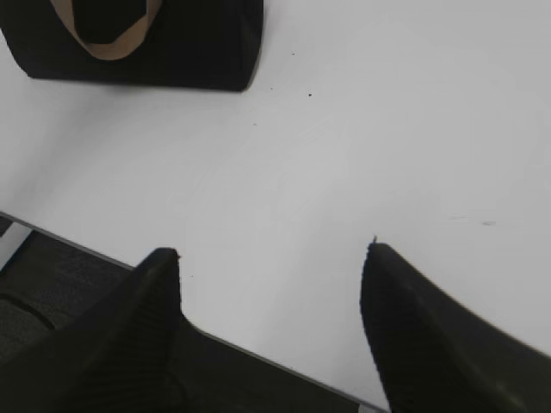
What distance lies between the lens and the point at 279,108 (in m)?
0.430

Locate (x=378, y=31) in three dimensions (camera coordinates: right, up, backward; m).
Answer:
(0.115, 0.182, -0.484)

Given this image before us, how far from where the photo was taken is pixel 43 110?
0.435m

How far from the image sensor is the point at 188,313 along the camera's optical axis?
329mm

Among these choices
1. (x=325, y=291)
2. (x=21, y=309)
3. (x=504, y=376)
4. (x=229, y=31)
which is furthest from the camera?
(x=21, y=309)

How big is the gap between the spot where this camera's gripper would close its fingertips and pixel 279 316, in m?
0.217

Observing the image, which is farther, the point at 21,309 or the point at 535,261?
the point at 21,309

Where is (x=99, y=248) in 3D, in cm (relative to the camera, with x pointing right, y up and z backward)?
(-15.0, -4.8, -35.8)

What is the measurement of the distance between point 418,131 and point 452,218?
0.095 meters

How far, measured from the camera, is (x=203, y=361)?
1065mm

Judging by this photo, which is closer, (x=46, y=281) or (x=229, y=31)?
(x=229, y=31)

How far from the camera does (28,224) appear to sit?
1.223 feet

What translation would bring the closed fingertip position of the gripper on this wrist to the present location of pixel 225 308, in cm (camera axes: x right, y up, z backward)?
(-4.0, -6.6, -20.9)

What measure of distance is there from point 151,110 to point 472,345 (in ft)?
1.341

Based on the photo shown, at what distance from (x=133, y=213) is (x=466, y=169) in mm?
303

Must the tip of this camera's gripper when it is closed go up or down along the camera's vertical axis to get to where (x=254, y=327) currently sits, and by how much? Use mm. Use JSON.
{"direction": "down", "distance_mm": 79}

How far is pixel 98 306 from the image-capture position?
8.6 cm

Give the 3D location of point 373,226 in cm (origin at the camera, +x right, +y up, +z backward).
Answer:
(8.2, -3.1, -36.3)

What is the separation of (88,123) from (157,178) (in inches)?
4.02

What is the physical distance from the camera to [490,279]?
338 millimetres

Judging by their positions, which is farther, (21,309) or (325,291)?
(21,309)

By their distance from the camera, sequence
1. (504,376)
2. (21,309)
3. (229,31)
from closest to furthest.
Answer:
1. (504,376)
2. (229,31)
3. (21,309)

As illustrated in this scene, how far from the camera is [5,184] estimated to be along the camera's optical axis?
39.1 centimetres

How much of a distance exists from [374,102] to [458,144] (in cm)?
9.1

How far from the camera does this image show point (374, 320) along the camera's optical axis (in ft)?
0.361

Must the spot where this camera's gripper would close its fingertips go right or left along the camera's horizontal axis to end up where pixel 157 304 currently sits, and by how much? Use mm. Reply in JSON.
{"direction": "left", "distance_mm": 26}

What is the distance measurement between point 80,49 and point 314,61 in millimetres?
239
